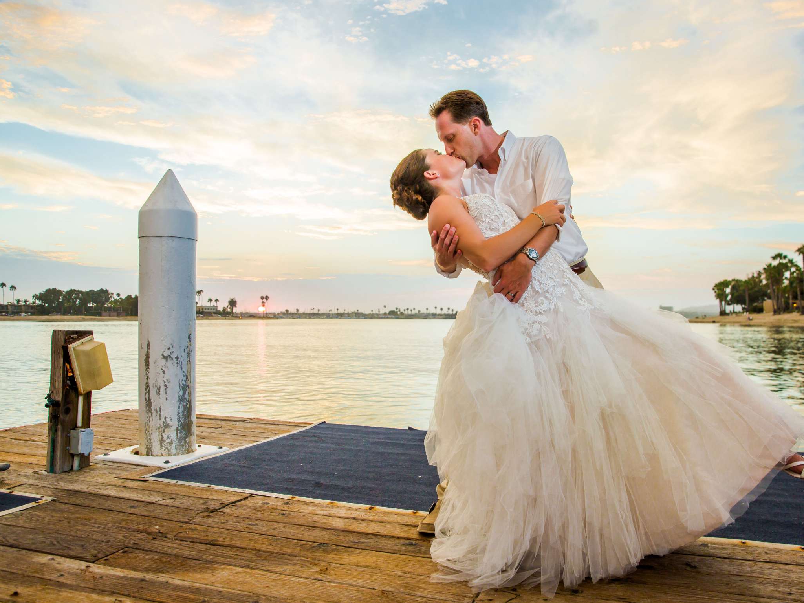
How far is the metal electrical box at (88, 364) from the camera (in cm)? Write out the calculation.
Opposite edges: (84, 337), (97, 390)
Physical size ≈ 34.4 cm
Apparent size = √((97 − 84)² + (390 − 337)²) = 55 px
Focal length ≈ 510 px
Distance from the camera = focal length × physical size ÷ apparent size = 510 × 34.4 ÷ 55 = 319.0 cm
